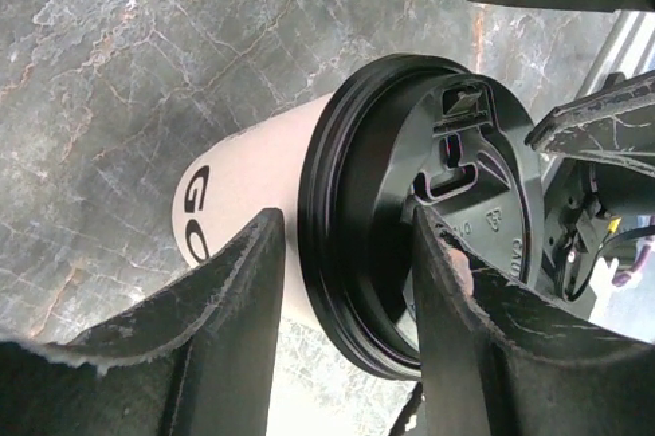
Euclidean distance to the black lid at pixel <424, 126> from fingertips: 32 millimeters
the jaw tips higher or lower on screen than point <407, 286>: higher
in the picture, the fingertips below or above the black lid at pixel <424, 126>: below
